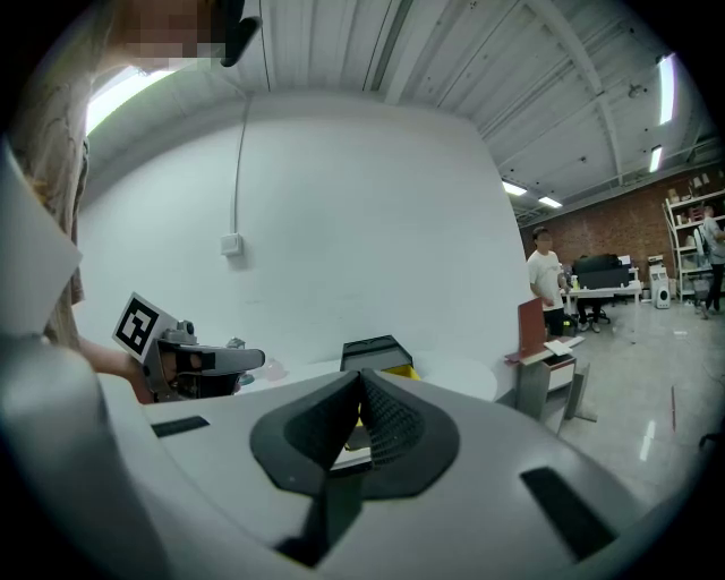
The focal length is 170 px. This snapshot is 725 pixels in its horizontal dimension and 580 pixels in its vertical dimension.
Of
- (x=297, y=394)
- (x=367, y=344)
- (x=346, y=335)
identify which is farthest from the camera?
(x=346, y=335)

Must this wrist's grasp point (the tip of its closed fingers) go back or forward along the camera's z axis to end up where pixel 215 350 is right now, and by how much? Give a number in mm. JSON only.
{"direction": "forward", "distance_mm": 37}

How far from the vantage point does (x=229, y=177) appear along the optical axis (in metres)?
0.664

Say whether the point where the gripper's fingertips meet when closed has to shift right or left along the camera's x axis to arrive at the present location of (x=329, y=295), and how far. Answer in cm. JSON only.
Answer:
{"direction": "left", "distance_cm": 15.6}

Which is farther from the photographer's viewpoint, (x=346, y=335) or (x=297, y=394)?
(x=346, y=335)

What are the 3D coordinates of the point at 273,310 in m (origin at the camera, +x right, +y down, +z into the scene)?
(-0.401, 0.103, 0.688)

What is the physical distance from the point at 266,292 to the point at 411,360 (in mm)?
635

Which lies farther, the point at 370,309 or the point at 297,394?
the point at 370,309

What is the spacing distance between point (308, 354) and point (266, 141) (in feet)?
3.860

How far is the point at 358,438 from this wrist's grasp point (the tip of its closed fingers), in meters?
0.274

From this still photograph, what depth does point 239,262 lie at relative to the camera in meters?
0.665

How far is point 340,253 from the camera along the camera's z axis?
0.774 m

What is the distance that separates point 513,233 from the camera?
1116mm

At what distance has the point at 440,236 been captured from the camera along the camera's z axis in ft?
3.003

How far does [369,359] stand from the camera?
524 mm

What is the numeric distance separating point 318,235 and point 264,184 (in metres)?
0.404

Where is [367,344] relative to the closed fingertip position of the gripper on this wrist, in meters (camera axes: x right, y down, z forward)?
(0.014, 0.169, 0.531)

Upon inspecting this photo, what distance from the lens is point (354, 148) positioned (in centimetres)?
83.6

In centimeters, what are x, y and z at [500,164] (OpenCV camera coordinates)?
(191.4, -174.7, 174.7)

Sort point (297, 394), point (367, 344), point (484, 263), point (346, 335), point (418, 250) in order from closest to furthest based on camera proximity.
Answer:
point (297, 394) < point (367, 344) < point (346, 335) < point (418, 250) < point (484, 263)

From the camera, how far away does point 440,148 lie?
3.278ft

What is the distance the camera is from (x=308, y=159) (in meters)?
0.770

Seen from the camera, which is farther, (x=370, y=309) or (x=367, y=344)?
(x=370, y=309)

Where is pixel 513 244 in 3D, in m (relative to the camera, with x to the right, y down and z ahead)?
(1.188, -0.346, 1.102)

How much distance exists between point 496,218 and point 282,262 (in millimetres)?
1477

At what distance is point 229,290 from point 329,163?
80.8 centimetres

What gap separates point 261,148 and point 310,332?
1029mm
